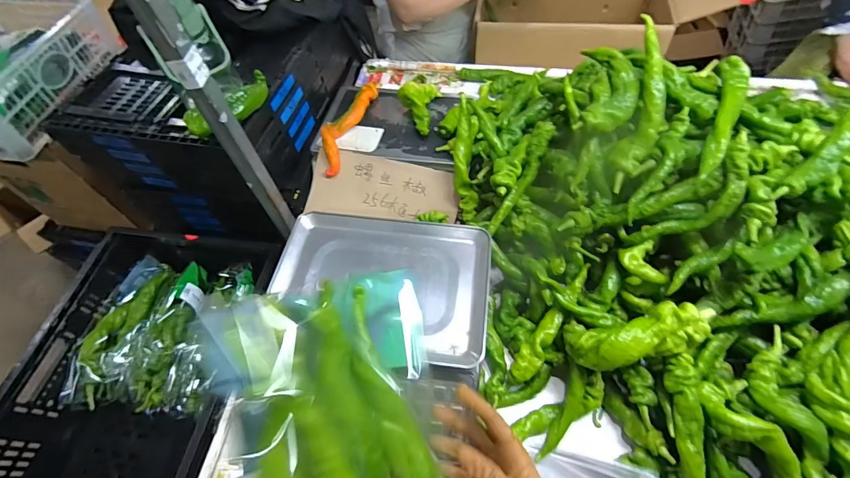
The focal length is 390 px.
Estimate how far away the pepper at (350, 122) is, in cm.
83.8
